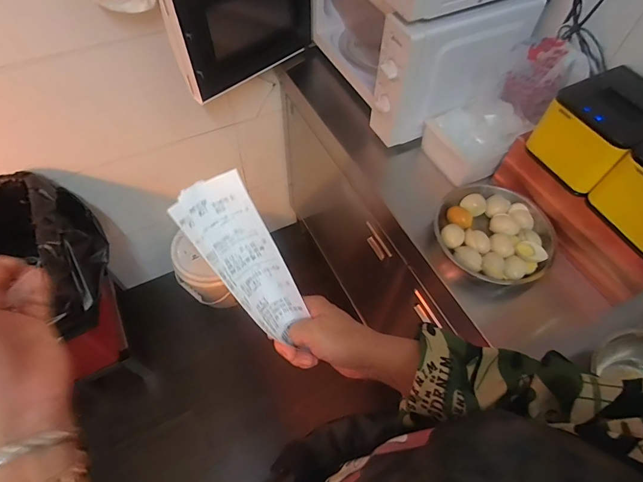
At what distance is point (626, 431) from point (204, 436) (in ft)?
4.656

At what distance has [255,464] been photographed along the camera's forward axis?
1.349 m

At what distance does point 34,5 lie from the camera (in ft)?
2.706

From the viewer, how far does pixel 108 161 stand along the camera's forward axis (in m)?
1.150

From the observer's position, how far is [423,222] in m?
0.718

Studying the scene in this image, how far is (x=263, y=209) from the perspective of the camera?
1.678 m

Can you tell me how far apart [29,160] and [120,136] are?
0.740ft

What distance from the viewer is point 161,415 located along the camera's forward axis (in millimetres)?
1375

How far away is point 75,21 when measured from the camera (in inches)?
34.26

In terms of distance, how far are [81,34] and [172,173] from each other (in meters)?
0.449

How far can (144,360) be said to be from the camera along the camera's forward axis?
1.399m

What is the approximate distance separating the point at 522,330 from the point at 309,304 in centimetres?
58.9

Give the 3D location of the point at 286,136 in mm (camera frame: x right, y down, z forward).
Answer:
(-121, -368, 1365)

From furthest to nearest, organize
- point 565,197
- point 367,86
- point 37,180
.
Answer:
point 37,180
point 367,86
point 565,197

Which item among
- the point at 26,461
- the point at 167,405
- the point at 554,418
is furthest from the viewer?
the point at 167,405

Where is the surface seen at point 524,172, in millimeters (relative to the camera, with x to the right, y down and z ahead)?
(393, -132, 741)

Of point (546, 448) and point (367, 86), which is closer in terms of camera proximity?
point (546, 448)

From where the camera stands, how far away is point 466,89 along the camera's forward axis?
785 millimetres

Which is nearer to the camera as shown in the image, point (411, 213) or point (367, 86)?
point (411, 213)

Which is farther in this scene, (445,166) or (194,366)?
(194,366)

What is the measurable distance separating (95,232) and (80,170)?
18.7cm

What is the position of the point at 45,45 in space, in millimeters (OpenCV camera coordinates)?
(-611, -434, 875)

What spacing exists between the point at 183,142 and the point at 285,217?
1.932 feet
